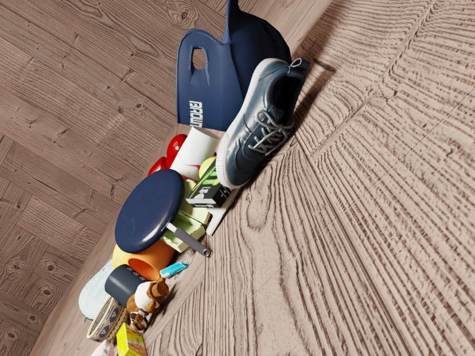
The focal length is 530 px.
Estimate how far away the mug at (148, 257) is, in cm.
111.9
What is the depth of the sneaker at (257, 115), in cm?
86.0
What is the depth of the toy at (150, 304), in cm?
97.1
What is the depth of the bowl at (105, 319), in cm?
116.7
